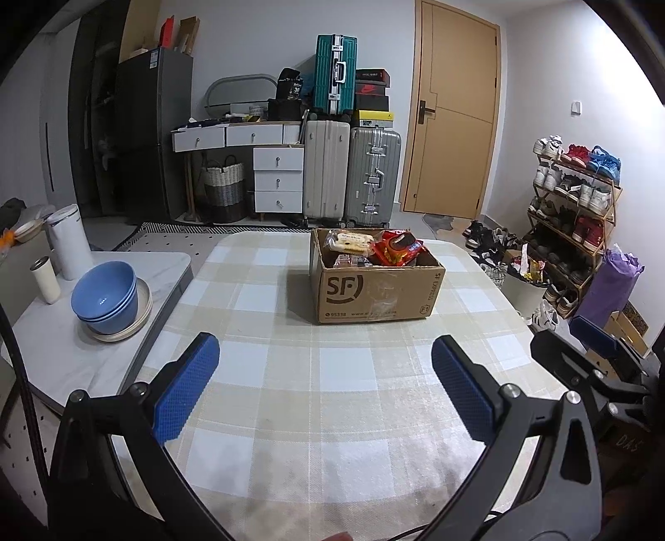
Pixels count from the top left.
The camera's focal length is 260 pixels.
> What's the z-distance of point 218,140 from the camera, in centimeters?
Approx. 170.0cm.
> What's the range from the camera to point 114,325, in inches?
Approx. 16.8in.
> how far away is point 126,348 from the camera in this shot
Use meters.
Approx. 0.440m.
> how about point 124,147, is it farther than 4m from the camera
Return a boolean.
False
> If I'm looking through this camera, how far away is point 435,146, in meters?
Approx. 2.199m.
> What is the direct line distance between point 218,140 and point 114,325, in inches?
Approx. 67.4in.
